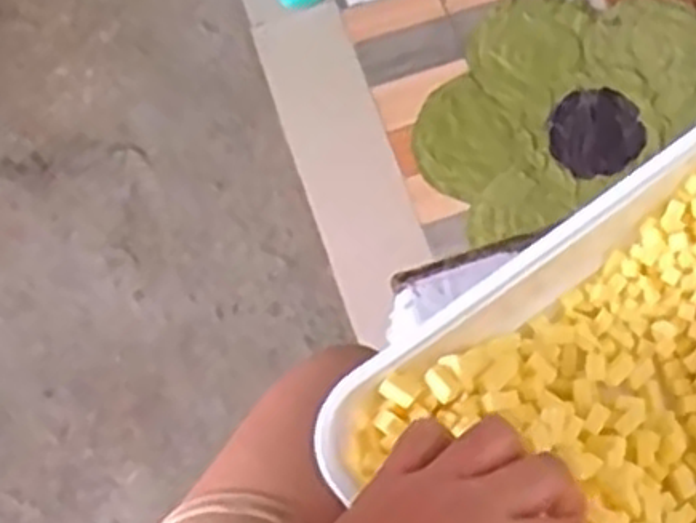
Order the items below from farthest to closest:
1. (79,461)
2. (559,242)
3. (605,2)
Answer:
(605,2)
(79,461)
(559,242)

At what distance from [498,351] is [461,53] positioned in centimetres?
103.0

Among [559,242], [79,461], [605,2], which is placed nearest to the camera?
[559,242]

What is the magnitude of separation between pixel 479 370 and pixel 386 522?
0.12 metres

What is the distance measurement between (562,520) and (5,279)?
1160mm

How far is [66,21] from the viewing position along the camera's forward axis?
60.42 inches

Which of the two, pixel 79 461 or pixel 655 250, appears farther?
pixel 79 461

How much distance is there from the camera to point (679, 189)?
49.0 centimetres

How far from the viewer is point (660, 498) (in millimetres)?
449

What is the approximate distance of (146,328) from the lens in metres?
1.36

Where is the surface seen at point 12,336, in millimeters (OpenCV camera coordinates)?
(-414, 99, 1362)

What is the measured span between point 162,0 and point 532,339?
118.0 cm

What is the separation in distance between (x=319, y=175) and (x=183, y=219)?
0.622 ft

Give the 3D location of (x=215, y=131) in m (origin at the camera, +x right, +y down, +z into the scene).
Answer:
(-0.175, -0.177, 1.457)

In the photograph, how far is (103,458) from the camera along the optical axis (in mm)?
1314

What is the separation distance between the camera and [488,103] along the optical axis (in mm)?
1396

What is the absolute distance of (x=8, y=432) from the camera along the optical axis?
1309 millimetres

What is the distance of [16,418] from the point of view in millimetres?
1316

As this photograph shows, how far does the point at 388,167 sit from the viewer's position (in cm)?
137.3

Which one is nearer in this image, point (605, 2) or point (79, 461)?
point (79, 461)

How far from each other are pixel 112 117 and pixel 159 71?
0.317 ft

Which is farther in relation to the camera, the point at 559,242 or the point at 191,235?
the point at 191,235

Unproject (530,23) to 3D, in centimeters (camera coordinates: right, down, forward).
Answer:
(26.7, -34.6, 144.6)
